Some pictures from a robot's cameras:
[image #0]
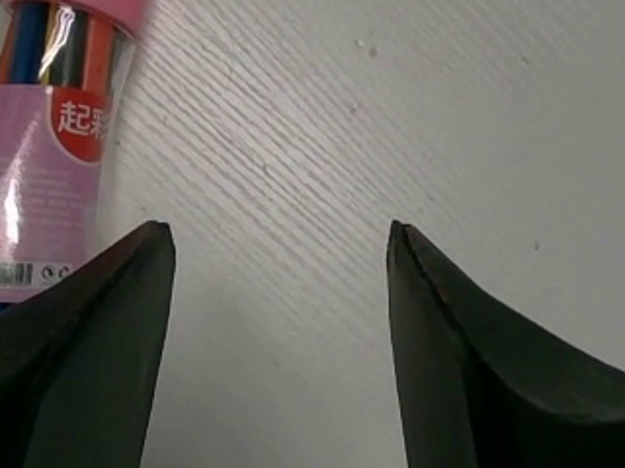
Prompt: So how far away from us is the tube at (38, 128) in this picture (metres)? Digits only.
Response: 0.208

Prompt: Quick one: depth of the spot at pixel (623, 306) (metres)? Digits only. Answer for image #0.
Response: 0.280

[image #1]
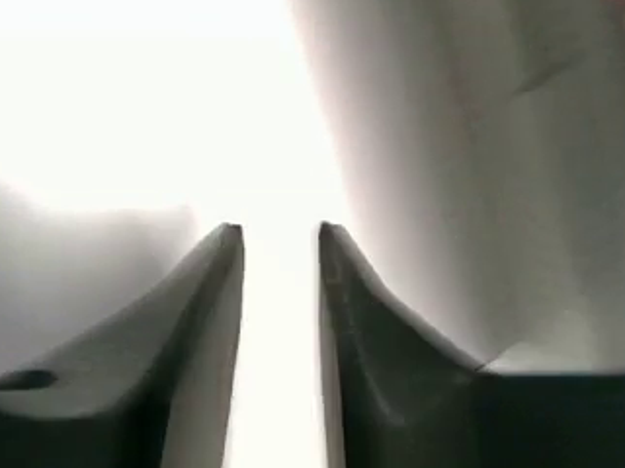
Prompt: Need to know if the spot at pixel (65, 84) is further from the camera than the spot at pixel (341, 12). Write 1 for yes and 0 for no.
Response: 0

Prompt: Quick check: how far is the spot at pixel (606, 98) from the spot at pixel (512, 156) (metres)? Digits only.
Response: 0.044

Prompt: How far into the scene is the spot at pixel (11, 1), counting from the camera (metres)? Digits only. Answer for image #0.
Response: 0.217

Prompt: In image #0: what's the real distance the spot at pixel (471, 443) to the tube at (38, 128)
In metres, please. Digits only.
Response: 0.166

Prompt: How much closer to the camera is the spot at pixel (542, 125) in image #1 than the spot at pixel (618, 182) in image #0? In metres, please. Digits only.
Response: 0.053

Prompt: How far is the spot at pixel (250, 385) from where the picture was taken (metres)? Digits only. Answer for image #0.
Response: 0.256

